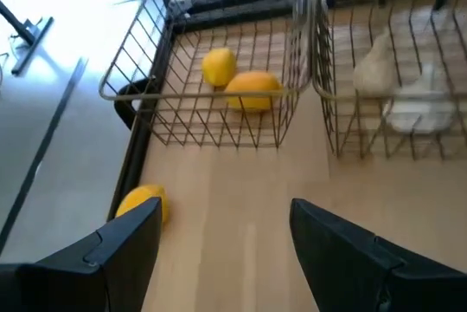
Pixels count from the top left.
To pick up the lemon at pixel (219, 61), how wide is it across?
About 48 millimetres across.
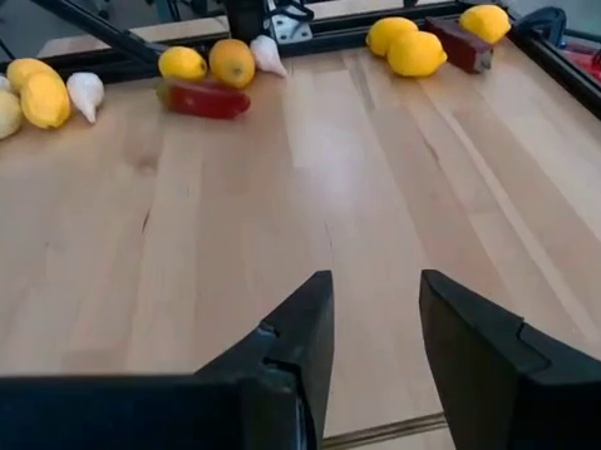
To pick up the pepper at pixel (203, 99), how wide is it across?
About 43 millimetres across.
